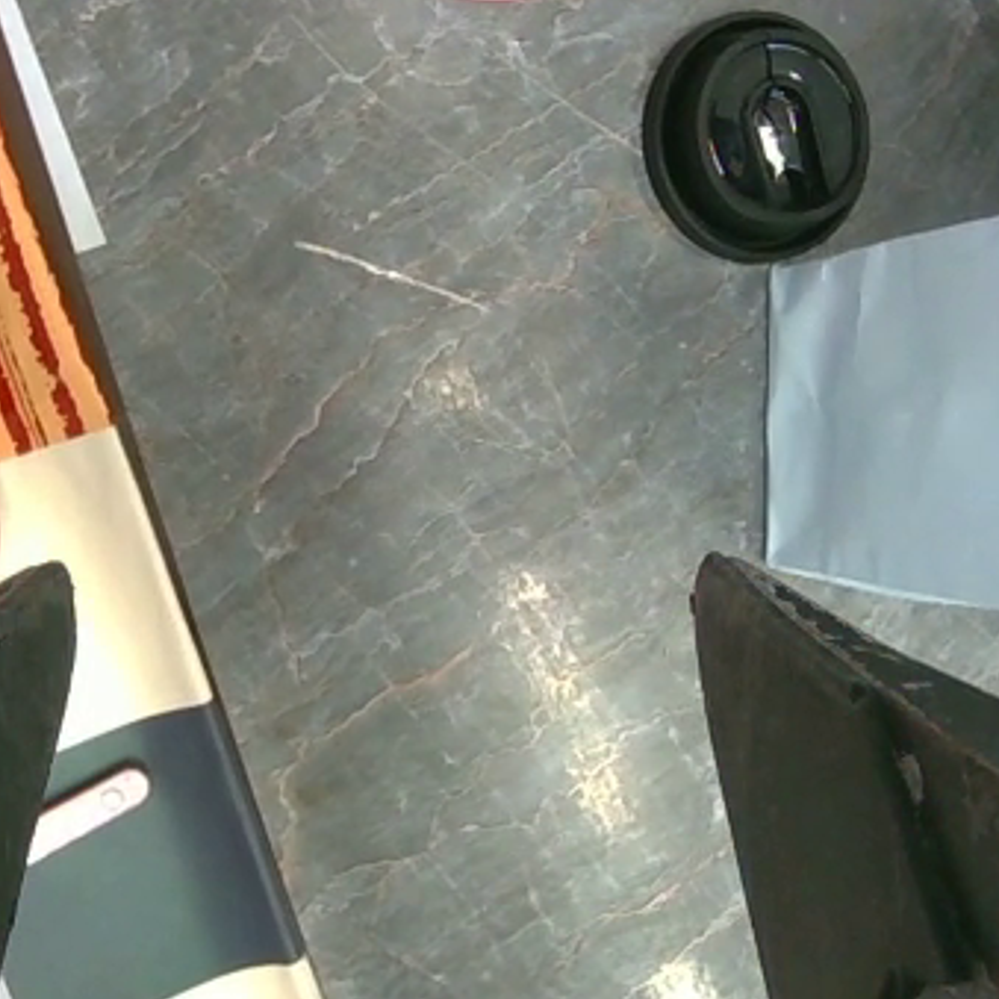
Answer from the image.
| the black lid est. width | 8.3 cm |
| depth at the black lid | 39.8 cm |
